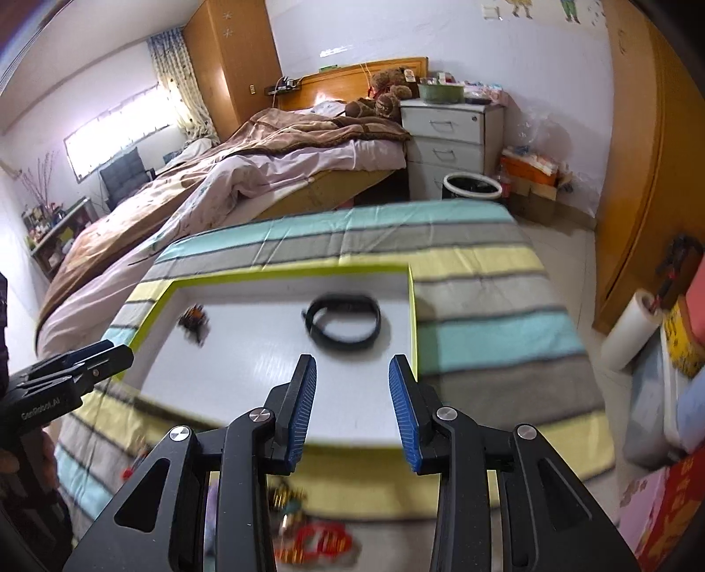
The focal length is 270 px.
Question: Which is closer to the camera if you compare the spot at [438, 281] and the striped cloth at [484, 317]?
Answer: The striped cloth at [484, 317].

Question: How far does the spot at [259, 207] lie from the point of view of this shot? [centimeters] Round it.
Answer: Around 80 centimeters.

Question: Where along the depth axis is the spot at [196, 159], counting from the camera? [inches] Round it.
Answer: Around 67 inches.

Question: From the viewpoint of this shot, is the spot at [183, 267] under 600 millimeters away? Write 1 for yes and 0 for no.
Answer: 1

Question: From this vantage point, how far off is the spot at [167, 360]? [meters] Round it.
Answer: Around 0.23 meters.

